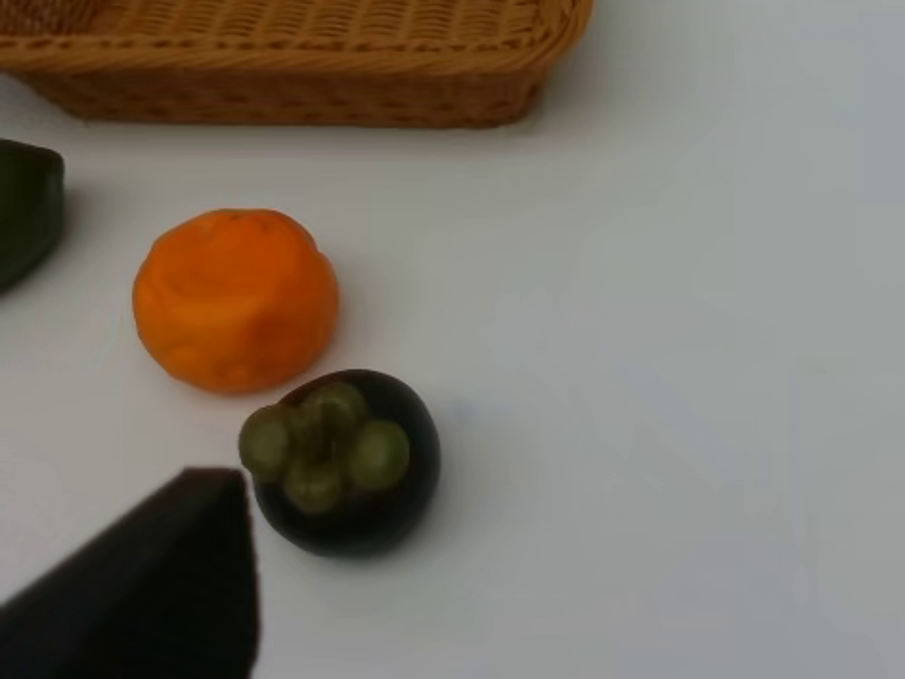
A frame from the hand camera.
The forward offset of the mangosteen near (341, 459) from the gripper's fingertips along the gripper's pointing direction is 0.22 m.
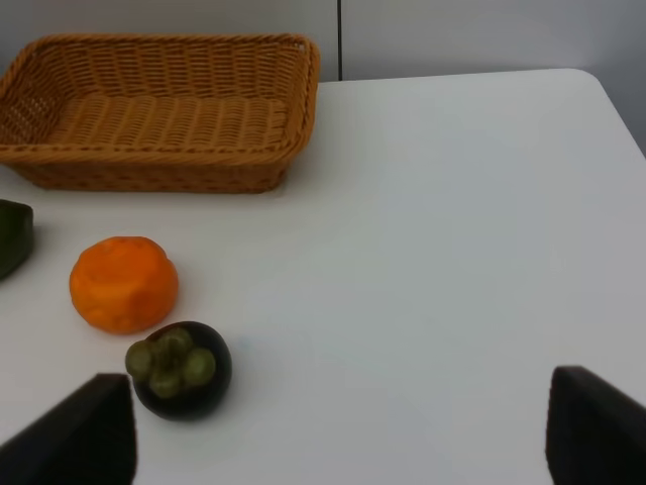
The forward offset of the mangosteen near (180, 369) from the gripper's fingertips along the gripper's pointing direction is 0.22 m.
